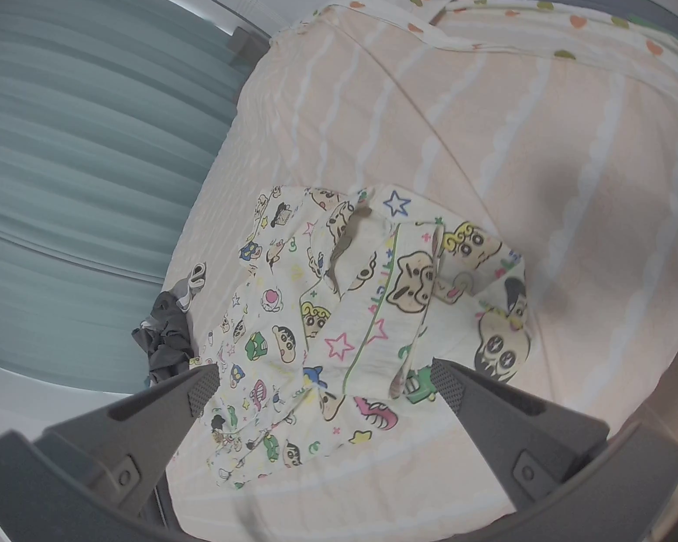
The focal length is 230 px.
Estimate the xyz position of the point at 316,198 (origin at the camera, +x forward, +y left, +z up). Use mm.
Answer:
(281, 28, 93)

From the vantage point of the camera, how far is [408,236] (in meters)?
0.19

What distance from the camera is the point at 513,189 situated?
150 millimetres

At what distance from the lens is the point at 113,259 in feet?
3.63

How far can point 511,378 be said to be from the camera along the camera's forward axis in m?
0.12

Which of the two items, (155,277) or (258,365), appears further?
(155,277)

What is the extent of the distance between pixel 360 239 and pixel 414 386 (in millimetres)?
153

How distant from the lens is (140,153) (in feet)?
3.05

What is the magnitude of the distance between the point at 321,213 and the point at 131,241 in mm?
1620

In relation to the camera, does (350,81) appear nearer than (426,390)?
No

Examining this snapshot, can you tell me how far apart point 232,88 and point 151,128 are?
22.50 inches

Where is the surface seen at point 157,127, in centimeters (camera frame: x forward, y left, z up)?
(91.5, 105.7, 83.2)

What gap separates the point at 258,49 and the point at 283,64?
97.1 centimetres

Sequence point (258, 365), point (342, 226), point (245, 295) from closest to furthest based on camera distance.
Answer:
point (342, 226) < point (258, 365) < point (245, 295)

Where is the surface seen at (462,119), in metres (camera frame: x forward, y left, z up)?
(0.177, -0.123, 0.143)

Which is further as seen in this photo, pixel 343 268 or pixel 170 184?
pixel 170 184

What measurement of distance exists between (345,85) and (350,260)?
22.3 centimetres

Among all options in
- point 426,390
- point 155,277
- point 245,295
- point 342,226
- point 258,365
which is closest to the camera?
point 426,390

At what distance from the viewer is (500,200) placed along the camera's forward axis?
0.16 meters

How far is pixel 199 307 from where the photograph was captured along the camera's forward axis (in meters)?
0.61

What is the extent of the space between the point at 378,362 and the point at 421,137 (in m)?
0.20

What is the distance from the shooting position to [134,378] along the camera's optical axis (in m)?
1.56

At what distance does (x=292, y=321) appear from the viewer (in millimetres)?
278
